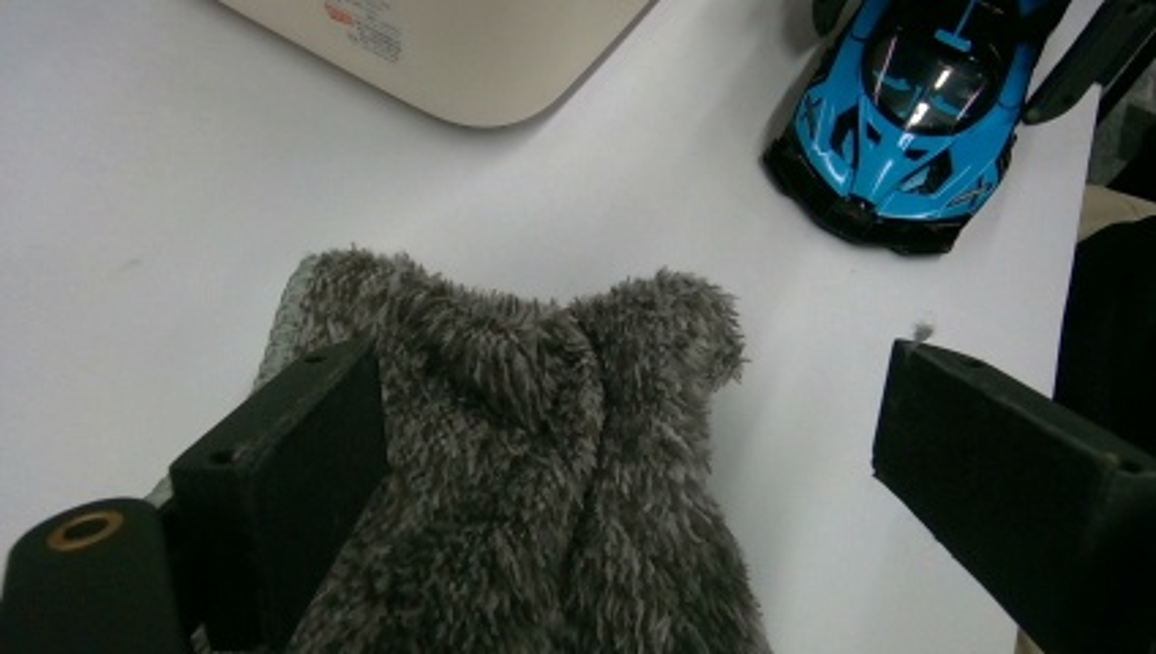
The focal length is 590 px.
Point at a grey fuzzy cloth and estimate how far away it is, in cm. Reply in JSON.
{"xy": [543, 543], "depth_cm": 11.0}
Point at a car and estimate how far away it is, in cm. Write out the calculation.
Location: (890, 156)
Edges: (832, 45), (1009, 153)
Size in the image = sqrt((1009 - 832)^2 + (153 - 45)^2) = 207 px
Actual size ≈ 6.7 cm
Distance from the camera = focal length * actual size / size in the image = 590 * 6.7 / 207 = 19.1 cm
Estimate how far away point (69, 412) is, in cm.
15.1
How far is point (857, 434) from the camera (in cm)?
16.6
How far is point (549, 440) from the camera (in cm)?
12.7
